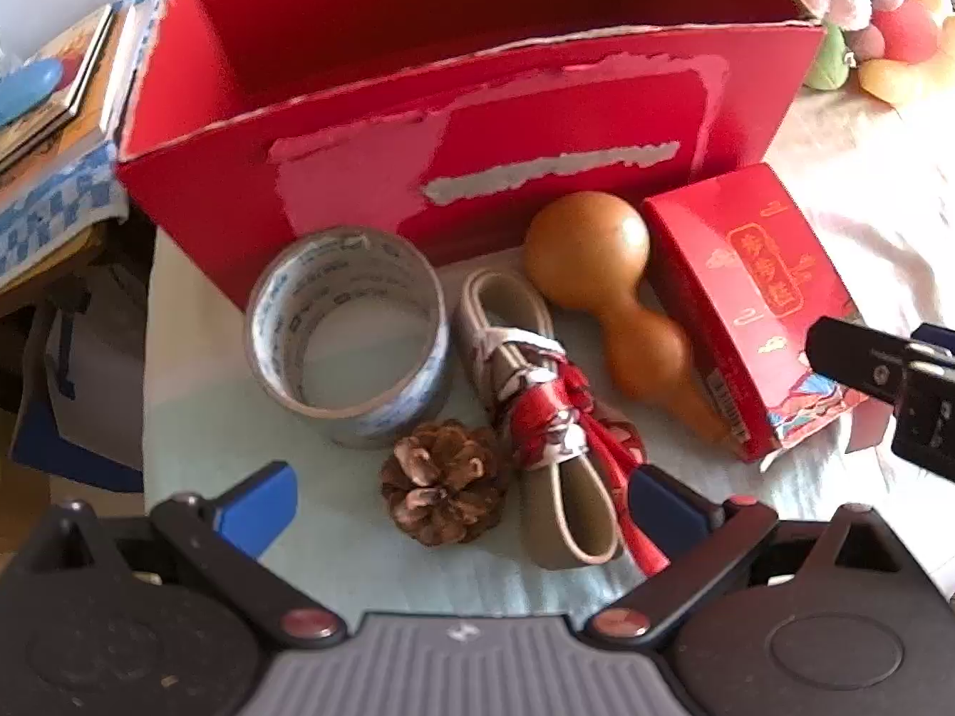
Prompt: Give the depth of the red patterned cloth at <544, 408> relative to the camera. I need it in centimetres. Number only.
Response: 20.1

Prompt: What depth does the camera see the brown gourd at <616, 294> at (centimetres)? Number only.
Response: 22.4

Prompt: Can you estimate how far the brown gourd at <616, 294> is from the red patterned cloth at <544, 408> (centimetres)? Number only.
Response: 6.2

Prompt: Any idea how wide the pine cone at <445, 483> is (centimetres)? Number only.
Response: 5.4

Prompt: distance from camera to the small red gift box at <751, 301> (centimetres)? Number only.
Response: 20.9

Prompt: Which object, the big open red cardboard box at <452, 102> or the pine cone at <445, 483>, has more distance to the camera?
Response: pine cone

